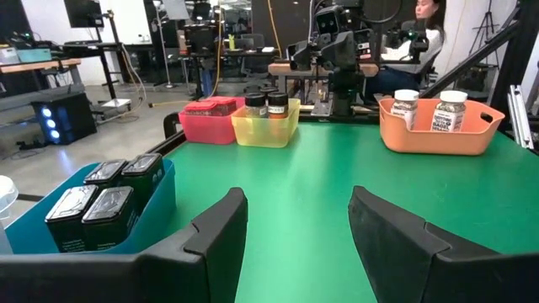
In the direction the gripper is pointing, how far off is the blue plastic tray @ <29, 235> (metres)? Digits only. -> 0.142
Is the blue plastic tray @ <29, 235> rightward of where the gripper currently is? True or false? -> false
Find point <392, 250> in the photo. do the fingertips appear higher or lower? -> higher
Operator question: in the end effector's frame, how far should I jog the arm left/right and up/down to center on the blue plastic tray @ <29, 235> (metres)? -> 0.268 left and 0.123 down
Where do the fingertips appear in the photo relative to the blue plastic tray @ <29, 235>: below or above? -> above
